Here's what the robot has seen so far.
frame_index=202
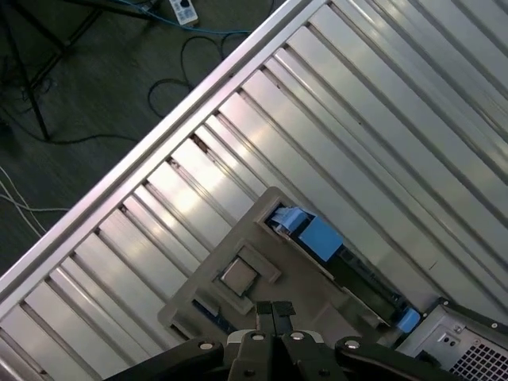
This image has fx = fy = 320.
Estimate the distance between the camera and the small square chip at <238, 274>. About 35.8 cm.
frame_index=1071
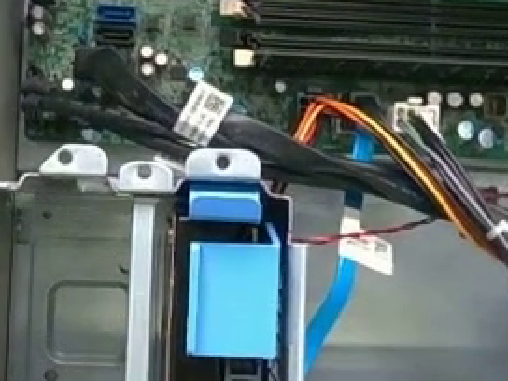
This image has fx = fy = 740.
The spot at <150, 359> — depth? About 17.3 cm.
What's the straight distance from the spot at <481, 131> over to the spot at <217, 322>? About 19.2 cm.
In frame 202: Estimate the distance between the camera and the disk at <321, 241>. About 21.9 cm.
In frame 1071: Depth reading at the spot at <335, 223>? About 27.4 cm.
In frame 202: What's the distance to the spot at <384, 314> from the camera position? About 22.3 cm.
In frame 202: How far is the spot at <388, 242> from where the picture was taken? About 38.3 cm.
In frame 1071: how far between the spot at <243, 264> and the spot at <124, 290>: About 16.2 cm.
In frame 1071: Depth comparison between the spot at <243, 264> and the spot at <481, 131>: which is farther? The spot at <481, 131>.
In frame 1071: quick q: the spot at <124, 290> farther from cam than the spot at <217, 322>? Yes.
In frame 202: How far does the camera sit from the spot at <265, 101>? About 38.5 cm.
